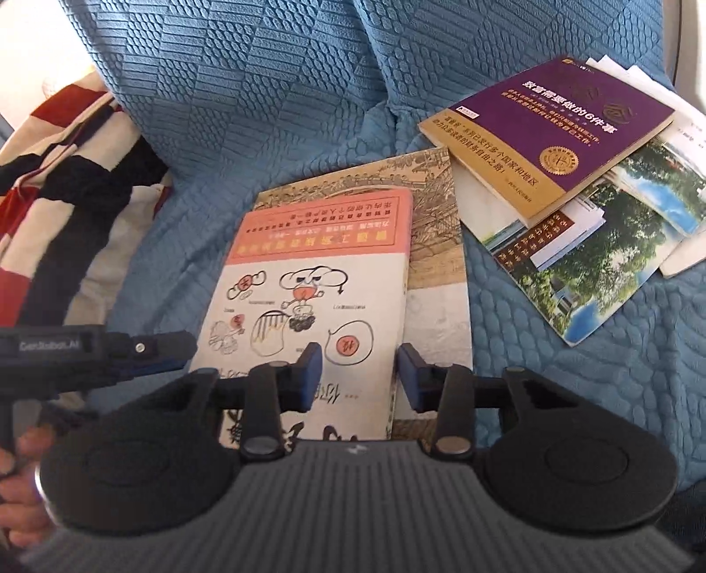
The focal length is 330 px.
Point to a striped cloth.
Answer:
(66, 176)

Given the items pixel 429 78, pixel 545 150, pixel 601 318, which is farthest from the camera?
pixel 429 78

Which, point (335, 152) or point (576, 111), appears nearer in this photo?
point (576, 111)

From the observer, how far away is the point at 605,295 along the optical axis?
0.500 ft

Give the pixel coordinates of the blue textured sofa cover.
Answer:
(274,88)

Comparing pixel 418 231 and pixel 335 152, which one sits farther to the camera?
pixel 335 152

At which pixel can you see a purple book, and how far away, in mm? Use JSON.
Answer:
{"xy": [569, 128], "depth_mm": 200}

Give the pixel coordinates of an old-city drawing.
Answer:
[436,246]

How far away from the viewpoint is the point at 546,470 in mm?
45

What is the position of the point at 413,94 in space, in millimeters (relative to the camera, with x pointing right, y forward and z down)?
(55, 284, -183)

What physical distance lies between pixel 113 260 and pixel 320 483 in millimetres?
460

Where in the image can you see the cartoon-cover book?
[318, 290]

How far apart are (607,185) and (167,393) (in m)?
0.280

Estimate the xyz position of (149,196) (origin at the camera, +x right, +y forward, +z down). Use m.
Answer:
(-0.299, 0.391, -0.119)

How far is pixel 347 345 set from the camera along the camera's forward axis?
16.1 cm

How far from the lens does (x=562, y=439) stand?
52 millimetres

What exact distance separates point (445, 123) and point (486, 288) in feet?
0.533

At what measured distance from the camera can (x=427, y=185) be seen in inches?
9.08

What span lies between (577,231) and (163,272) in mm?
422

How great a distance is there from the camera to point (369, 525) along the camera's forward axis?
0.130ft

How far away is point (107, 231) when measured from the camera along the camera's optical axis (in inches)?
13.55

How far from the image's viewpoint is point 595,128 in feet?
0.619
